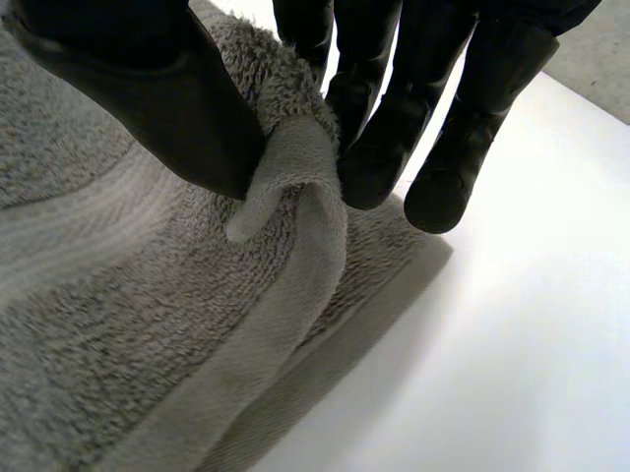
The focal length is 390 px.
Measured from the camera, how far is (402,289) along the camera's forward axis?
0.186m

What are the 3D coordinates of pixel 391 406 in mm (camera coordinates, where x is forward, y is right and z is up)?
(151, 31, -68)

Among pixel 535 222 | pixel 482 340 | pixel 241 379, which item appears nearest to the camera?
pixel 241 379

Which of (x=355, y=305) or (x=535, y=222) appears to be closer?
(x=355, y=305)

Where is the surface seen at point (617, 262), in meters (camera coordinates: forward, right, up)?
(0.264, 0.211, -0.020)

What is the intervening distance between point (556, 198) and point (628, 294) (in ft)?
0.267

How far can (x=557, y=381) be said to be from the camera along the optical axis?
185 mm

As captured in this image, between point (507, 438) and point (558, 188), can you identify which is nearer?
point (507, 438)

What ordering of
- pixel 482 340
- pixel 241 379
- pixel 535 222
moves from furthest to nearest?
pixel 535 222 > pixel 482 340 > pixel 241 379

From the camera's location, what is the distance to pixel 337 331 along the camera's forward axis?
161 mm

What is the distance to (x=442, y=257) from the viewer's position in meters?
0.208

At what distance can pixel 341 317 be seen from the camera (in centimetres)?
16.6

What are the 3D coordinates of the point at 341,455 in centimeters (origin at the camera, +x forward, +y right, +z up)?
(13.5, 1.0, -7.8)

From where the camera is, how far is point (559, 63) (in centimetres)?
48.7

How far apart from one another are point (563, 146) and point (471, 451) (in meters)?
0.314

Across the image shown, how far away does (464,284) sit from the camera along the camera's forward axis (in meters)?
0.203

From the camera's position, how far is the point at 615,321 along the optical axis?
0.739 feet

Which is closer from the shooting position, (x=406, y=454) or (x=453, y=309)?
(x=406, y=454)

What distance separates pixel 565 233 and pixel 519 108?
16.8 cm

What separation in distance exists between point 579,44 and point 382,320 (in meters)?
0.495

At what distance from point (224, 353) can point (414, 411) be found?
78 millimetres

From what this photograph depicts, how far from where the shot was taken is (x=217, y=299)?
0.149 meters

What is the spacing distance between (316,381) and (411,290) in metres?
0.068
